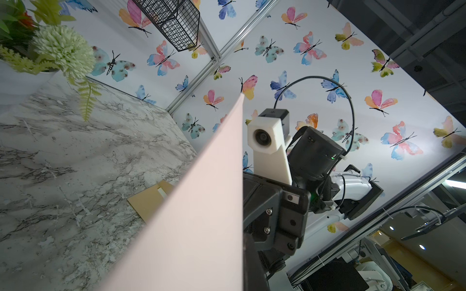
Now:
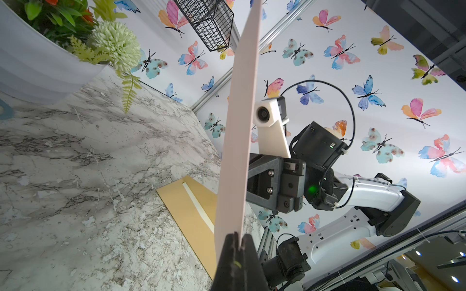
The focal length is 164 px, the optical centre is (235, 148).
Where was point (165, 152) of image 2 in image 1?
[137, 159]
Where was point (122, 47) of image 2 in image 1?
[70, 53]
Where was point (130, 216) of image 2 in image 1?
[97, 230]
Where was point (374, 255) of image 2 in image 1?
[348, 236]
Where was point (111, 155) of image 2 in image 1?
[72, 167]
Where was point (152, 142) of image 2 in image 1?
[121, 150]
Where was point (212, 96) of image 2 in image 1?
[188, 96]
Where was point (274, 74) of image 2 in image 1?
[248, 71]
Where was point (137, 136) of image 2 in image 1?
[103, 144]
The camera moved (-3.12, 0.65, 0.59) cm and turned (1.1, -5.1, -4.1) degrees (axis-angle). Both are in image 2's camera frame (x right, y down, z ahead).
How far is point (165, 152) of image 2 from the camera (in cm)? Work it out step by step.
In image 1: (137, 159)
Lens distortion: small
Without the rotation = (137, 159) rotated by (-1.1, 5.1, 4.1) degrees = (155, 155)
Disparity in x = 155 - 165 = -10 px
Pixels from centre = 155 - 235 = -80 px
Depth = (focal length * move right - pixels from centre * move ahead) / disparity = (164 * (-3.12) - (-80) * 0.59) / (-10) = (-511.68 - (-47.2)) / (-10) = -464.48 / (-10) = 46.4 cm
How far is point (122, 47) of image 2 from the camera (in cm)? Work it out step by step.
In image 1: (70, 53)
Lens distortion: small, but non-square pixels can throw off triangulation
Depth by eye ≈ 24.1 cm
